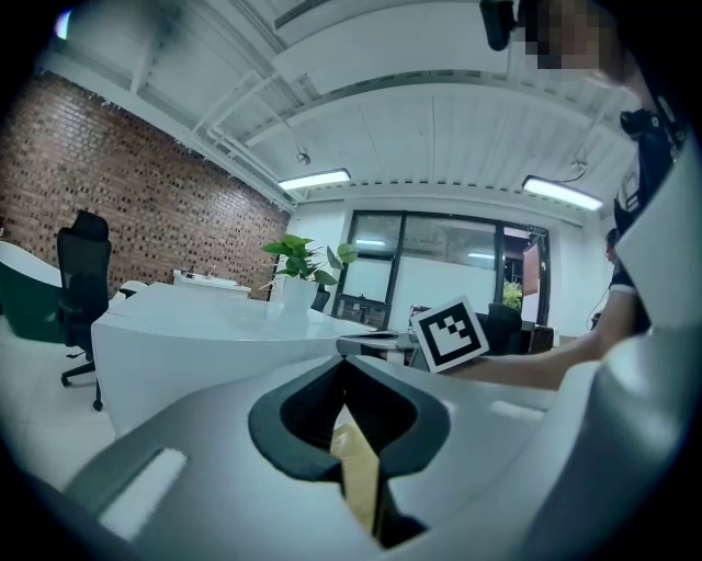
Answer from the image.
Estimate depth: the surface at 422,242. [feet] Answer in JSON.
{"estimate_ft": 8.3}
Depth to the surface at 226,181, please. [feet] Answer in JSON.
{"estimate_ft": 6.5}
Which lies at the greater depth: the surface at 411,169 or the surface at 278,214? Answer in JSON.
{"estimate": "surface at 278,214"}
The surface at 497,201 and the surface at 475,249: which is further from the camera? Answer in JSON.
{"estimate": "surface at 475,249"}
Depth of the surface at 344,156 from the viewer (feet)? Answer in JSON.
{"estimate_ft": 6.6}
